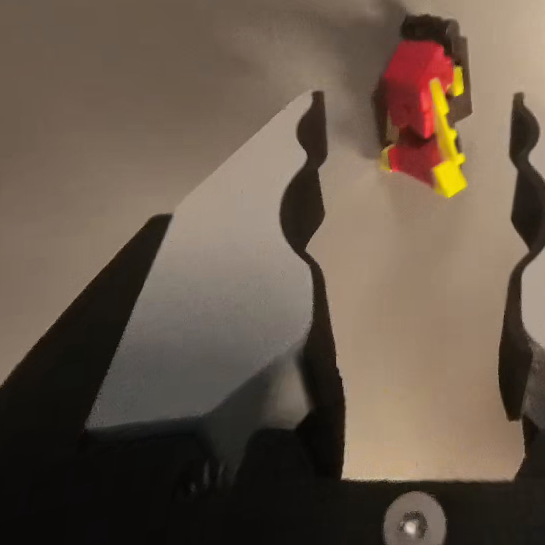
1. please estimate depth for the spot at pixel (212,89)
16.2 centimeters
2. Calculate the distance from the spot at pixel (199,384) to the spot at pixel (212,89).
10.9 centimeters
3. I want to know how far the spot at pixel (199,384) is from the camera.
7.6 centimeters
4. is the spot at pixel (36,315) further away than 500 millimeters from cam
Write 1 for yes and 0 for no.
0
